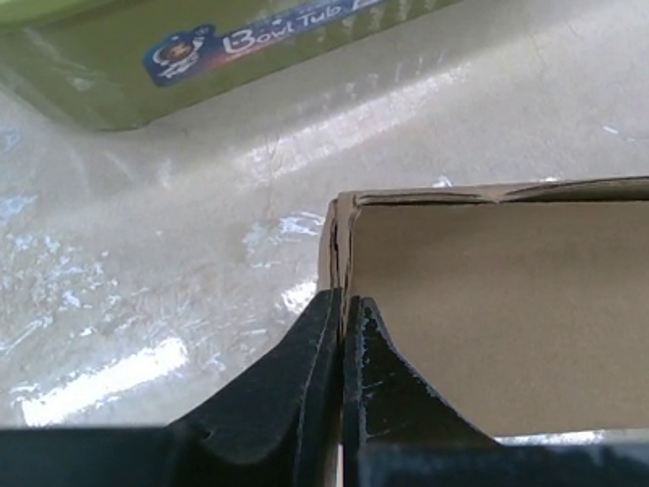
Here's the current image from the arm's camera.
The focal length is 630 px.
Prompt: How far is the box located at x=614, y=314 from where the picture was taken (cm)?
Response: Around 15.6 centimeters.

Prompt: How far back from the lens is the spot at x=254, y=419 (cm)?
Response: Around 8.1 centimeters.

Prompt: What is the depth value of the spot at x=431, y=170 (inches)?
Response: I'd say 13.9 inches.

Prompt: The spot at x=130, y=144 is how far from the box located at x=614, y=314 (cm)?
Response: Close to 27.5 centimeters.

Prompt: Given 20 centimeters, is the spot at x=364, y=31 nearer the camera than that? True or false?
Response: false

